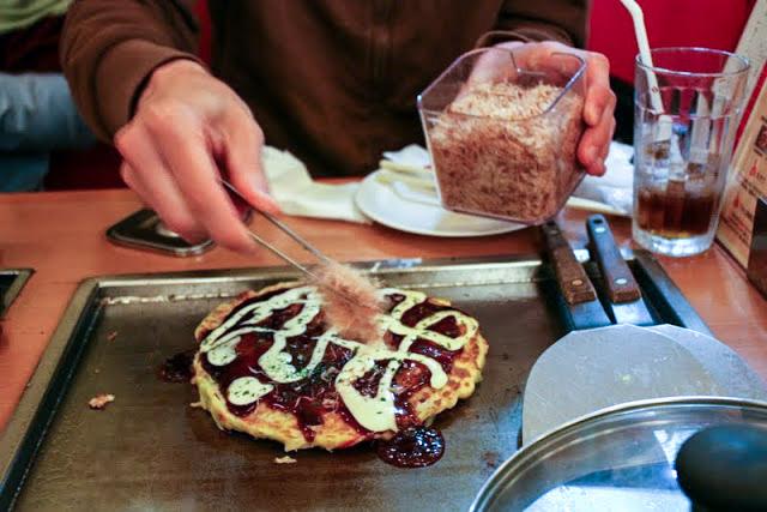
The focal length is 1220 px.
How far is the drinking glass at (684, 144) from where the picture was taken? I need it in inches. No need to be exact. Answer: around 33 in
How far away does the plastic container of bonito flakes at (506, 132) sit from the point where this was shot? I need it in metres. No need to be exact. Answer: around 0.81 m
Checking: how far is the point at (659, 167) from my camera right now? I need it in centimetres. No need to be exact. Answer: around 85 cm
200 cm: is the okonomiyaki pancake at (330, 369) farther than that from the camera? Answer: no
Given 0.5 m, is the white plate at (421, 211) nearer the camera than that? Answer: no
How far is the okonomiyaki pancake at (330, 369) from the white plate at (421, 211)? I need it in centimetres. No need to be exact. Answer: around 21 cm
